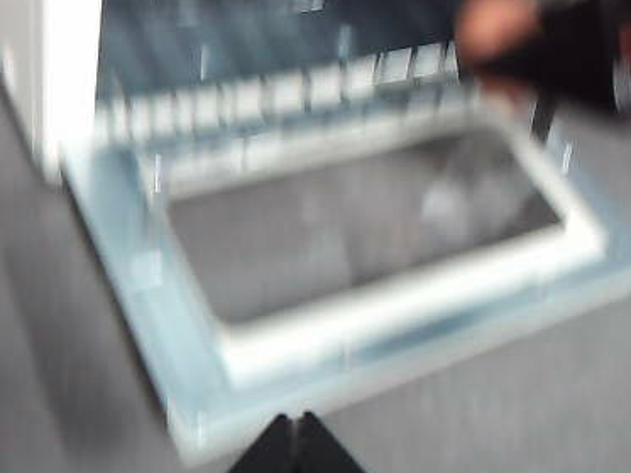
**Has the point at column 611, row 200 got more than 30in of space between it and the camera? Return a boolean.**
False

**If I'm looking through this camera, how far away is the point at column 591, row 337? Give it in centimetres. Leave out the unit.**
45.6

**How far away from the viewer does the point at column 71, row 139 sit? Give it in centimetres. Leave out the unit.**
35.9

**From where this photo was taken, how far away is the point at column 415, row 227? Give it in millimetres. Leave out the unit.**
462

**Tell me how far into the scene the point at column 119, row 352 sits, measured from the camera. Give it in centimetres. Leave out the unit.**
36.6

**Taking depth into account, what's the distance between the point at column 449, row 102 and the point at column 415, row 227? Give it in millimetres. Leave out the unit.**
104

